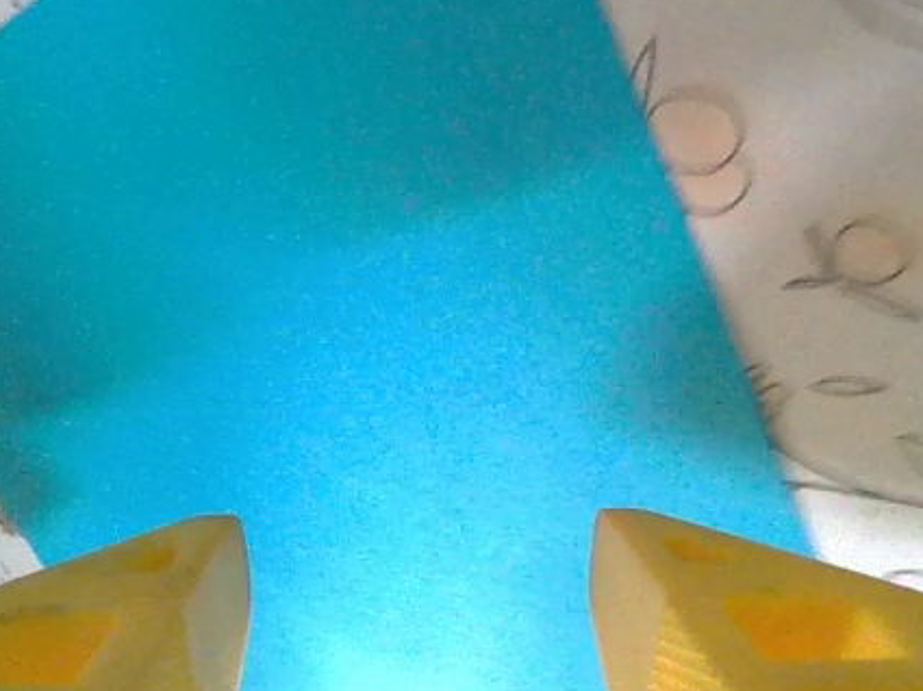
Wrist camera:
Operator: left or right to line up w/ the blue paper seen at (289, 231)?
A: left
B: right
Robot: A
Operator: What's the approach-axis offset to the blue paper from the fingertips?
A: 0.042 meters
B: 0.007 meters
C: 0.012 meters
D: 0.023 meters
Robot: A
